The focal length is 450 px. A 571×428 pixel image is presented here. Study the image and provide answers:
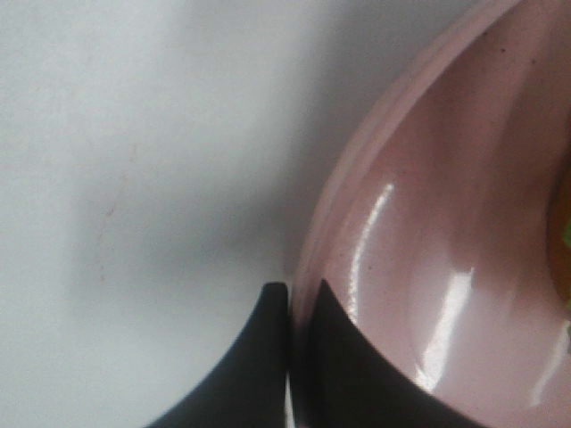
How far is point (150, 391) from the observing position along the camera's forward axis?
0.145 metres

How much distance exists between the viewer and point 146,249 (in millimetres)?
128

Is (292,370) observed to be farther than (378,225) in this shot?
No

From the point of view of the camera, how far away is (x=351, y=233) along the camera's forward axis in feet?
0.408

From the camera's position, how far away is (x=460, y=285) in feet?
0.464

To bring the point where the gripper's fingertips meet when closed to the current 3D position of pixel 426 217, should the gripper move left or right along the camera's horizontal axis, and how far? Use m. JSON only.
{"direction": "right", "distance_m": 0.041}

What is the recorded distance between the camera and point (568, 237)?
0.421ft

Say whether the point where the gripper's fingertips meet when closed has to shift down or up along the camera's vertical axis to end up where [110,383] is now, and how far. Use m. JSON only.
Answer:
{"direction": "down", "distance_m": 0.027}

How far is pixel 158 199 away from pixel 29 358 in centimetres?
6.4

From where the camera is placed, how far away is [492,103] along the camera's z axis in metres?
0.123

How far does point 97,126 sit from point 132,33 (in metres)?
0.025

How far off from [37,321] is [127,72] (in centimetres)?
7.7

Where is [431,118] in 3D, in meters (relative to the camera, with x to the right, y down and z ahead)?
(0.039, -0.022, 0.121)

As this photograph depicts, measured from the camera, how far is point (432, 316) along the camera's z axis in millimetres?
140

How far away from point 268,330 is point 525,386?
0.115 metres

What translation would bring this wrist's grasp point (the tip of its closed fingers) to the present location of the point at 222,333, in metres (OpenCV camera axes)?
(-0.020, 0.012, 0.022)

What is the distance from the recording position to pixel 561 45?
120 mm

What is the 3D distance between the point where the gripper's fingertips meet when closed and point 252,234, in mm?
25

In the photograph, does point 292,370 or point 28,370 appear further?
point 28,370

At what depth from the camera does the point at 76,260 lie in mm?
126

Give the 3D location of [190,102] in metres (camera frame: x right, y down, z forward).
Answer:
(-0.025, -0.025, 0.116)

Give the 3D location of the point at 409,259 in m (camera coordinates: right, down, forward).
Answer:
(0.037, 0.018, 0.133)

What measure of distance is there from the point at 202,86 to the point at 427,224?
0.247 ft

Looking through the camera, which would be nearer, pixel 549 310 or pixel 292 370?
pixel 292 370

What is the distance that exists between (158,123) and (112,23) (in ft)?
0.083
